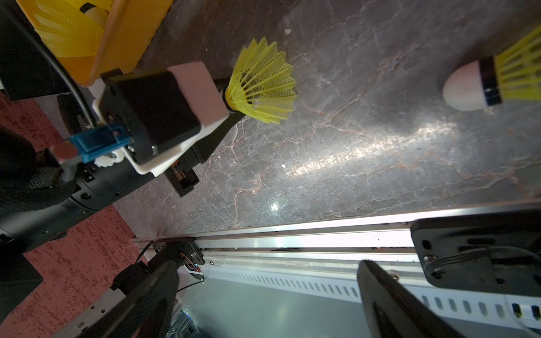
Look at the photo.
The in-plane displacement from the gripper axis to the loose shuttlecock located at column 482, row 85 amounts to 119 millimetres right and 78 millimetres up.
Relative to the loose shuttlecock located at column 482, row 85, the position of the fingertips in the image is lower.
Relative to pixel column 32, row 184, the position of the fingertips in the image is lower.
